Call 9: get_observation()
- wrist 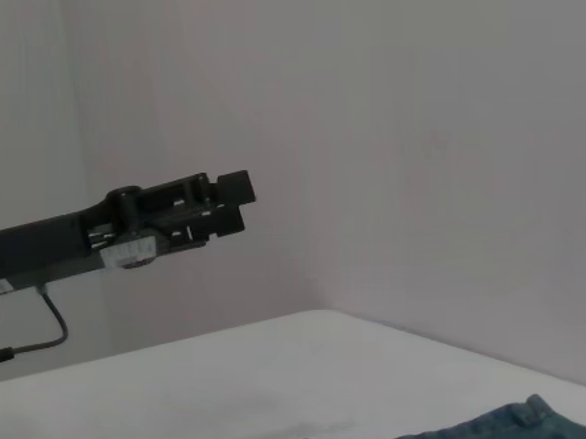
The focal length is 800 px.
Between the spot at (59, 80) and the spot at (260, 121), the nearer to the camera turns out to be the spot at (260, 121).
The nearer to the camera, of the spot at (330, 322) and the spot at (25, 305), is the spot at (330, 322).
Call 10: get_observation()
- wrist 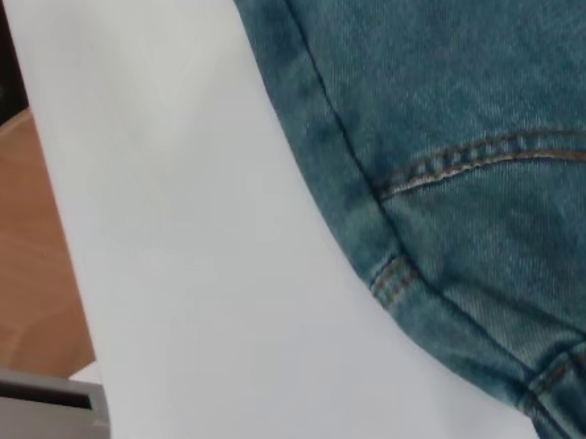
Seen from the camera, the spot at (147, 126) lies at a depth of 1.1ft.
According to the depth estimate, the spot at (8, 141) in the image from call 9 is 4.1ft from the camera.
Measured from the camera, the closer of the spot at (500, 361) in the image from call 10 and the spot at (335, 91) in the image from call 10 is the spot at (500, 361) in the image from call 10.
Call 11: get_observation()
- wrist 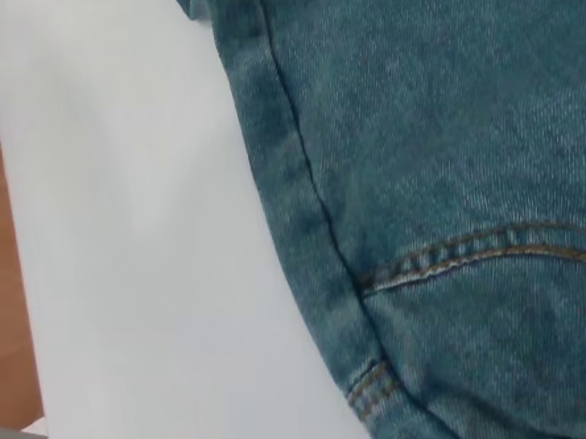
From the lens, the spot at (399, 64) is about 0.9ft away.
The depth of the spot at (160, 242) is 1.0ft.
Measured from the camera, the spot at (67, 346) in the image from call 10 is 4.0ft away.
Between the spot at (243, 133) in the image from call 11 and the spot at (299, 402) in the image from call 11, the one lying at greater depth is the spot at (243, 133) in the image from call 11.
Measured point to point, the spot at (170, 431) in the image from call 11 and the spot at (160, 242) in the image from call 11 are 0.2ft apart.
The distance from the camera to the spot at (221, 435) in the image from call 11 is 0.9ft.
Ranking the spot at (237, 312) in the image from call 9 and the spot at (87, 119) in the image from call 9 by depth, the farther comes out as the spot at (87, 119) in the image from call 9.
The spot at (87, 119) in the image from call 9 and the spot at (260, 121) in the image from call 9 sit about 1.8ft from each other.
